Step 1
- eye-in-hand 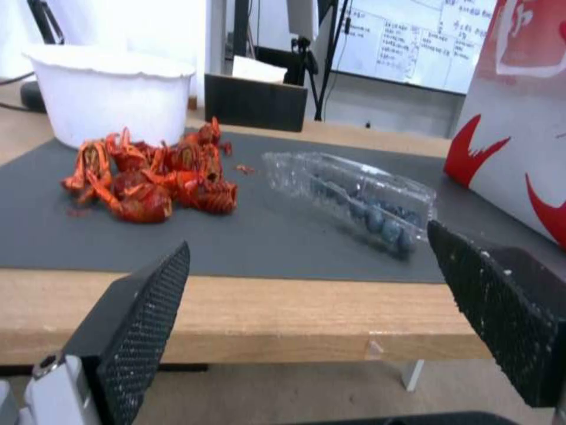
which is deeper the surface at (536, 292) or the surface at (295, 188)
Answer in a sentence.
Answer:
I'd go with the surface at (295, 188).
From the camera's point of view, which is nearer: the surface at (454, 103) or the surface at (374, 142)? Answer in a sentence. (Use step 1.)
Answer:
Pretty sure it's the surface at (374, 142).
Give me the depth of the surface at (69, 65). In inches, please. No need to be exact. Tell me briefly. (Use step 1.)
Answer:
Somewhere near 14 inches.
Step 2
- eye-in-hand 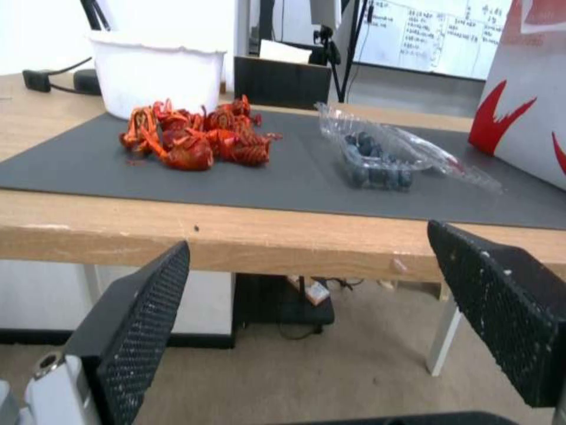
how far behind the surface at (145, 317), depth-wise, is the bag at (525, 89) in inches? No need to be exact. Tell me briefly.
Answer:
Around 14 inches, I think.
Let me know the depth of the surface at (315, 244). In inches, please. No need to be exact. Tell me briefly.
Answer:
Maybe 9 inches.
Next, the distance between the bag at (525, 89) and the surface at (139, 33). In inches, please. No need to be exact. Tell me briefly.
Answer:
Straight line: 33 inches.
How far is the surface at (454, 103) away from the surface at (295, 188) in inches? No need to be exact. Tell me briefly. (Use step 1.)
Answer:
136 inches
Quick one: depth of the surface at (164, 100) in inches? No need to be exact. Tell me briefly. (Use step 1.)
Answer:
16 inches or so.
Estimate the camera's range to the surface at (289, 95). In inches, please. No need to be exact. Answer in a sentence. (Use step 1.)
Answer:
It's about 26 inches away.
